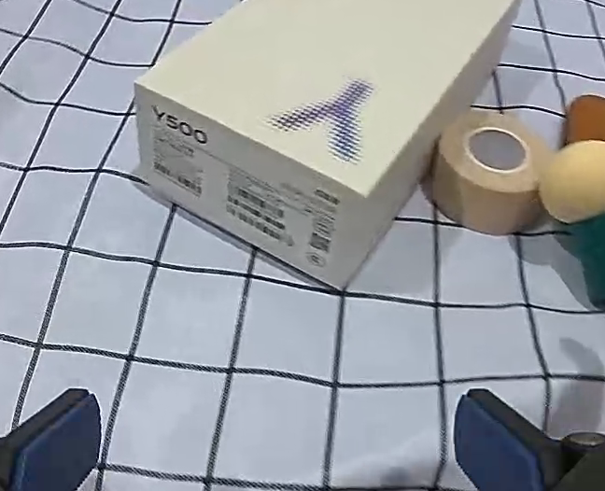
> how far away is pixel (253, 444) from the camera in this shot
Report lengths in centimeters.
20.8 cm
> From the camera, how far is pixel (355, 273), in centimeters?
25.4 cm
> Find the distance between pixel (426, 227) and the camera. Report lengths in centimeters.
27.7 cm
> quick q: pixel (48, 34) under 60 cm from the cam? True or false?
true
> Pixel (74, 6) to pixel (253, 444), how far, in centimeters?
25.9 cm
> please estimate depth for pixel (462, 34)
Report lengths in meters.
0.275 m
